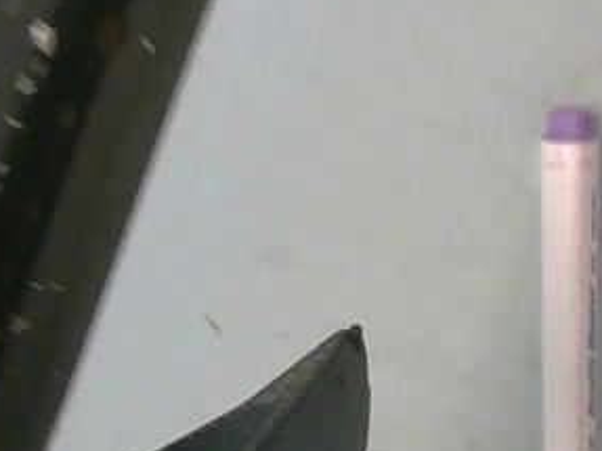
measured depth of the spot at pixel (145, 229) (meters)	0.224
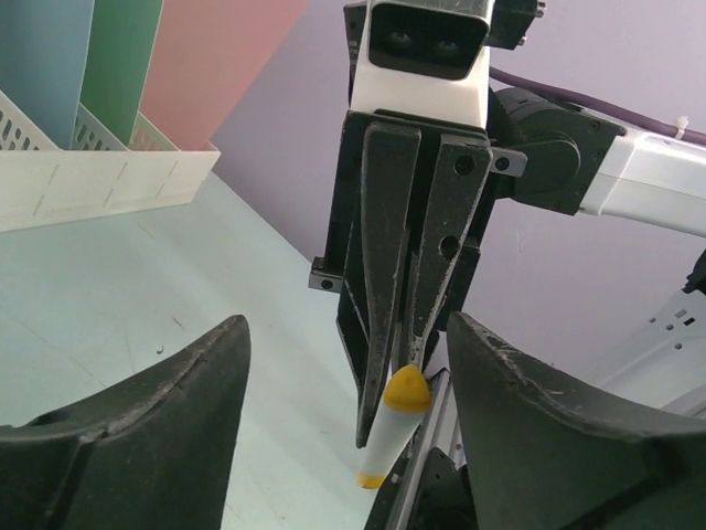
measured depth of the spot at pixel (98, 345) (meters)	0.400
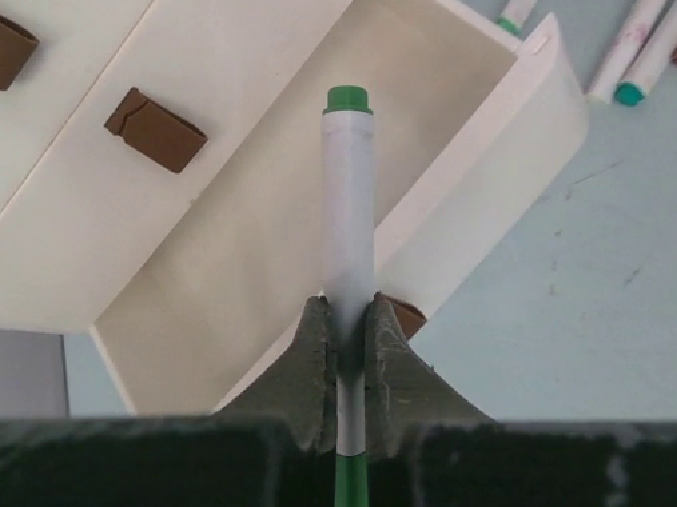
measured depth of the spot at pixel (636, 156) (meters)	0.254
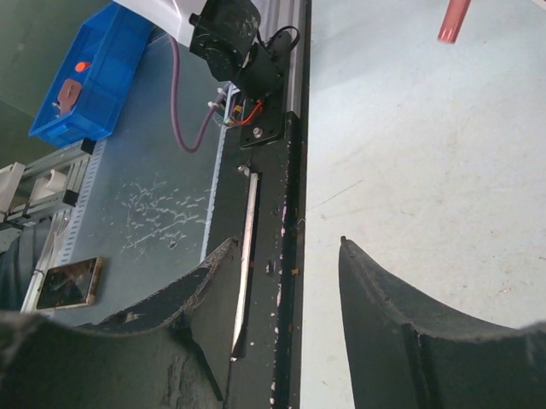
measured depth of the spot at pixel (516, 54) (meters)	0.355
